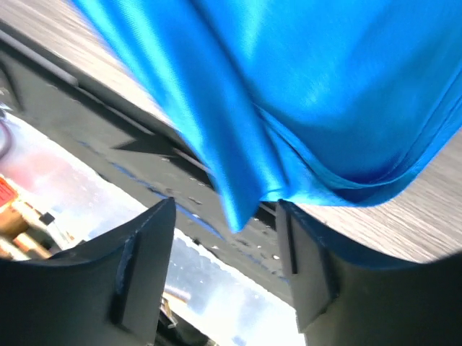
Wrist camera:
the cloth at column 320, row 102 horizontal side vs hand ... Right
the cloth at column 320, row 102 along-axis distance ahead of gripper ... 1.0 in
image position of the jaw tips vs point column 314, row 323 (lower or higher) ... Higher
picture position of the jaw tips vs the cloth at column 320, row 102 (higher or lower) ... Lower
